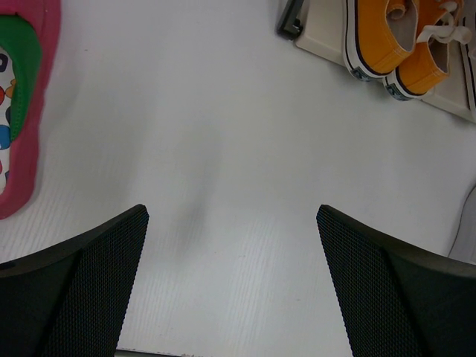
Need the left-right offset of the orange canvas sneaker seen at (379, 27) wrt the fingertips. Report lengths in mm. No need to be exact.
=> 168 mm right.
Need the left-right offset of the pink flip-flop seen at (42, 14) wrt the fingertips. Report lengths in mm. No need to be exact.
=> 169 mm left.
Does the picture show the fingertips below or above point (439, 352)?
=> Above.
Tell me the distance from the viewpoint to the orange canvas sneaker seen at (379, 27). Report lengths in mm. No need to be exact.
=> 333 mm.
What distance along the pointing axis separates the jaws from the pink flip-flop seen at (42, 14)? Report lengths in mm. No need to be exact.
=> 197 mm.
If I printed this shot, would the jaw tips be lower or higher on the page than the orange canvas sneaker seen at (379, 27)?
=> Lower.
